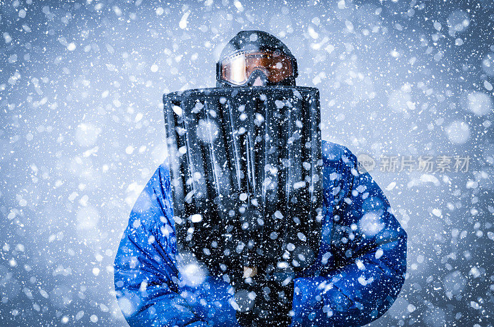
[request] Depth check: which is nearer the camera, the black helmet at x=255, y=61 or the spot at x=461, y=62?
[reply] The black helmet at x=255, y=61
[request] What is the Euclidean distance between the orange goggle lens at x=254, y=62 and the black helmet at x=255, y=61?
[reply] 0.5cm
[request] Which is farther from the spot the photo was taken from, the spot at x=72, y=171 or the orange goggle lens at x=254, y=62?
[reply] The spot at x=72, y=171
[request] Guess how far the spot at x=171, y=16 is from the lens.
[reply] 116.7cm
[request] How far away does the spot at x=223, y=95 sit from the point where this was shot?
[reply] 68.2cm
